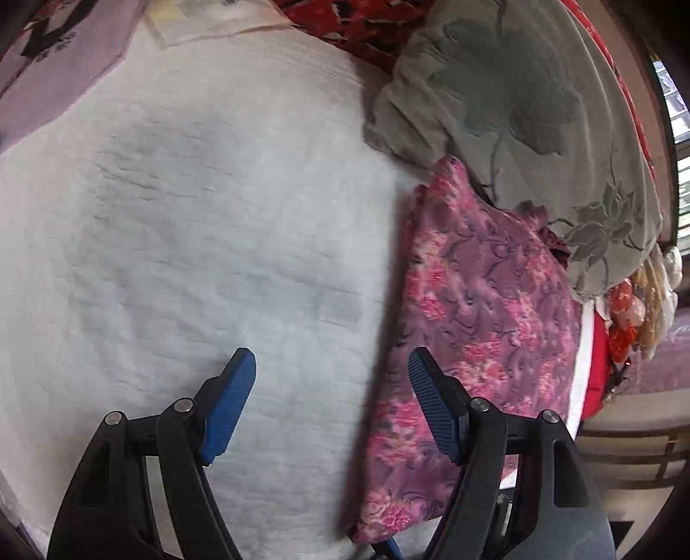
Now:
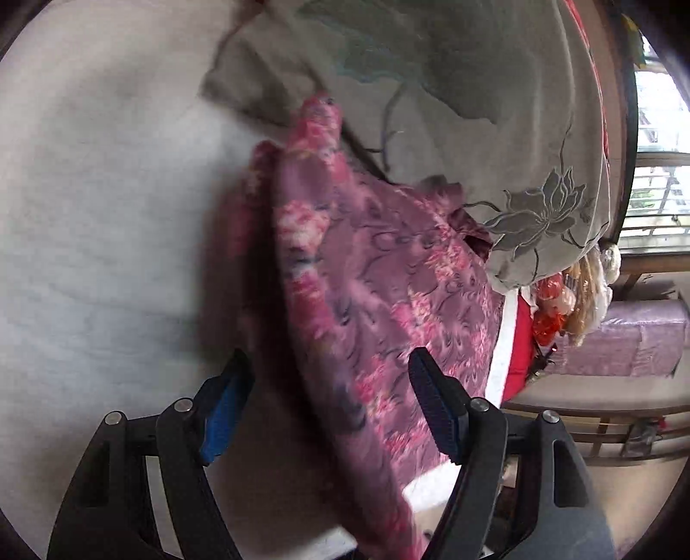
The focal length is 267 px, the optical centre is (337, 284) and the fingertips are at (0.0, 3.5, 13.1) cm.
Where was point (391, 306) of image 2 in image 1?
[504, 299]
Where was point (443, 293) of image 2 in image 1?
[539, 294]
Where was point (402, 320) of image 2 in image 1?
[512, 311]
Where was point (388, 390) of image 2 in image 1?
[504, 363]
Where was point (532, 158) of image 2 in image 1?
[590, 177]
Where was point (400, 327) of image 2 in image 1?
[511, 315]
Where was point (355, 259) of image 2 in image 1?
[481, 263]
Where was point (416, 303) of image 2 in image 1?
[522, 300]
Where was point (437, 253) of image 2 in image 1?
[533, 260]
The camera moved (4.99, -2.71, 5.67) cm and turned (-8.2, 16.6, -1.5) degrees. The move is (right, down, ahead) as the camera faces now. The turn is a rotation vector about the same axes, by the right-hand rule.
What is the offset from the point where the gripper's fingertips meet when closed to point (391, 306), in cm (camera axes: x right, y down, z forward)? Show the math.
In image 1: (504, 299)
Lens distortion: too large to triangulate
Estimated depth ≈ 17.0 cm
Right of the camera = (x - centre x) × depth / focal length = (391 - 337) × 17.0 / 267 = 3.4 cm
Down from the camera = (y - centre y) × depth / focal length = (306 - 284) × 17.0 / 267 = 1.4 cm
From the fingertips = (right, down, depth) - fingertips = (3.4, 1.4, 17.0) - (0.0, 3.5, 13.1) = (3.4, -2.1, 3.9) cm
Would closing now pinch that exact spot? no
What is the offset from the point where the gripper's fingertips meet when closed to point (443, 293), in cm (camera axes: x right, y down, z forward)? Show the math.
In image 1: (539, 294)
Lens distortion: too large to triangulate
Estimated depth ≈ 21.5 cm
Right of the camera ≈ 9.1 cm
Down from the camera ≈ 0.7 cm
From the fingertips = (right, down, depth) - fingertips = (9.1, 0.7, 21.5) - (0.0, 3.5, 13.1) = (9.1, -2.8, 8.4) cm
Would closing now pinch that exact spot? no
